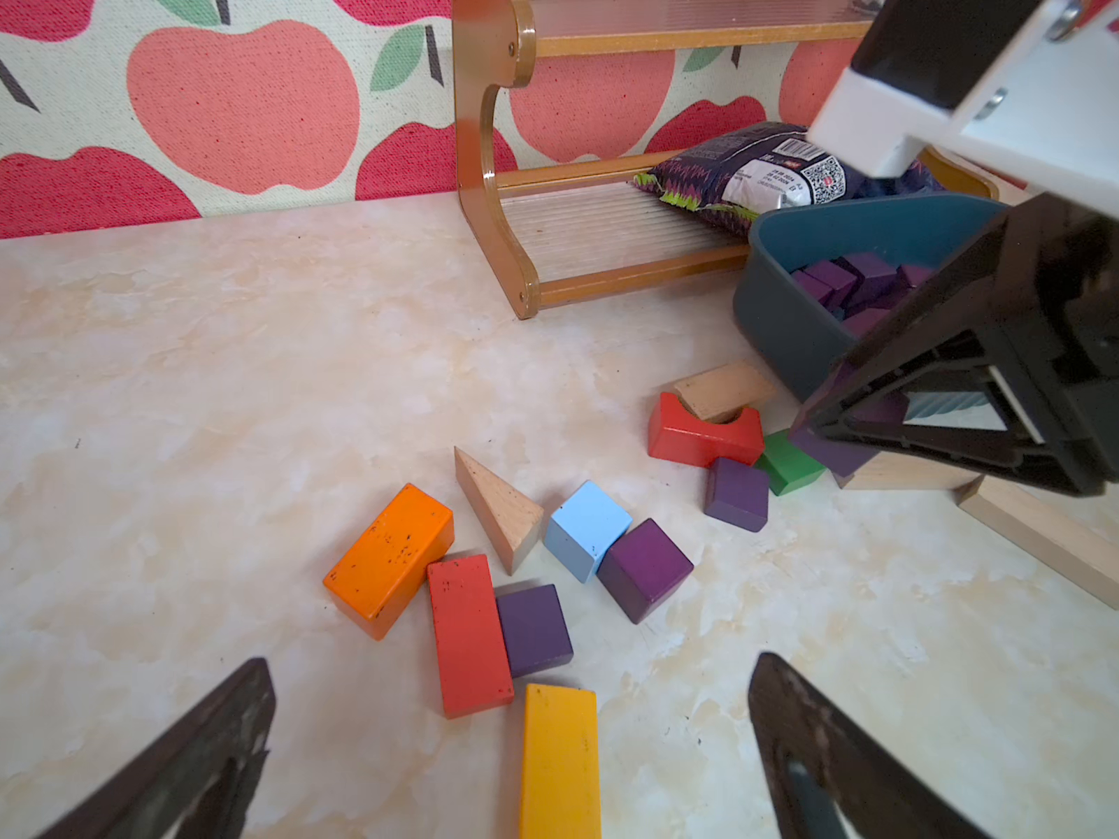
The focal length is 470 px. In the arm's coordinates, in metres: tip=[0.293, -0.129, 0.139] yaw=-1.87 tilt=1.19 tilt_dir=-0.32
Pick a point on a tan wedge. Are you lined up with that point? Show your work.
Tan wedge: at (496, 511)
Spot straight below the gripper: (492, 764)
Gap right in the image ≈ 0.000 m
Gap up in the image ≈ 0.093 m
Image right, in the arm's axes = (cos(yaw), sin(yaw)) = (cos(-1.87), sin(-1.87)) = (-0.295, -0.956)
Image up, in the arm's axes = (-sin(yaw), cos(yaw)) = (0.956, -0.295)
Move = gap right × image right + gap up × image up = 0.000 × (-0.295, -0.956) + 0.093 × (0.956, -0.295) = (0.089, -0.027) m
Goal = tip + move = (0.293, -0.129) + (0.089, -0.027) = (0.382, -0.156) m
Distance to move = √(0.089² + (-0.027)²) = 0.093 m
Lined up (within 0.02 m)? 0.093 ≥ 0.02, so no
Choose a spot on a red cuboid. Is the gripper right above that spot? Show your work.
Red cuboid: at (466, 635)
Spot straight below the gripper: (492, 764)
Gap right in the image ≈ -0.013 m
Gap up in the image ≈ 0.042 m
Image right, in the arm's axes = (cos(yaw), sin(yaw)) = (cos(-1.87), sin(-1.87)) = (-0.295, -0.956)
Image up, in the arm's axes = (-sin(yaw), cos(yaw)) = (0.956, -0.295)
Move = gap right × image right + gap up × image up = -0.013 × (-0.295, -0.956) + 0.042 × (0.956, -0.295) = (0.044, 0.000) m
Goal = tip + move = (0.293, -0.129) + (0.044, 0.000) = (0.337, -0.129) m
Distance to move = √(0.044² + 0.000²) = 0.044 m
Lined up (within 0.02 m)? 0.044 ≥ 0.02, so no
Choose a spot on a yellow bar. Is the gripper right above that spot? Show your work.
Yellow bar: at (558, 762)
Spot straight below the gripper: (492, 764)
Gap right in the image ≈ 0.024 m
Gap up in the image ≈ -0.001 m
Image right, in the arm's axes = (cos(yaw), sin(yaw)) = (cos(-1.87), sin(-1.87)) = (-0.295, -0.956)
Image up, in the arm's axes = (-sin(yaw), cos(yaw)) = (0.956, -0.295)
Move = gap right × image right + gap up × image up = 0.024 × (-0.295, -0.956) + (-0.001) × (0.956, -0.295) = (-0.008, -0.023) m
Goal = tip + move = (0.293, -0.129) + (-0.008, -0.023) = (0.285, -0.152) m
Distance to move = √((-0.008)² + (-0.023)²) = 0.024 m
Lined up (within 0.02 m)? 0.024 ≥ 0.02, so no
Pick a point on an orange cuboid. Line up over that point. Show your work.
Orange cuboid: at (391, 559)
Spot straight below the gripper: (492, 764)
Gap right in the image ≈ -0.047 m
Gap up in the image ≈ 0.068 m
Image right, in the arm's axes = (cos(yaw), sin(yaw)) = (cos(-1.87), sin(-1.87)) = (-0.295, -0.956)
Image up, in the arm's axes = (-sin(yaw), cos(yaw)) = (0.956, -0.295)
Move = gap right × image right + gap up × image up = -0.047 × (-0.295, -0.956) + 0.068 × (0.956, -0.295) = (0.079, 0.025) m
Goal = tip + move = (0.293, -0.129) + (0.079, 0.025) = (0.372, -0.104) m
Distance to move = √(0.079² + 0.025²) = 0.083 m
Already lined up (within 0.02 m)? 0.083 ≥ 0.02, so no
